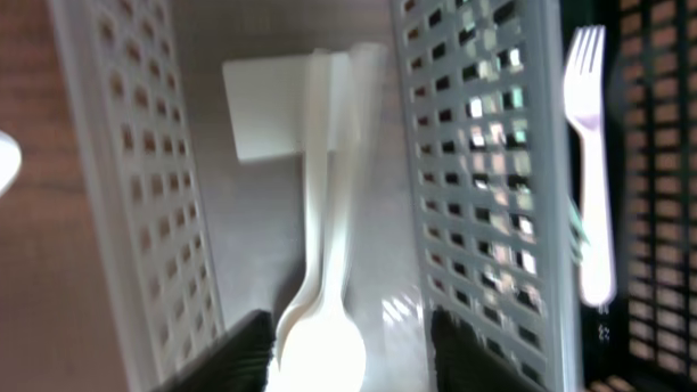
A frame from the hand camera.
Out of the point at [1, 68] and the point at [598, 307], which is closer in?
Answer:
the point at [1, 68]
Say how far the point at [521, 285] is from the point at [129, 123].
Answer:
around 5.2 inches
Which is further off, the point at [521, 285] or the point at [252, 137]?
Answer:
the point at [252, 137]
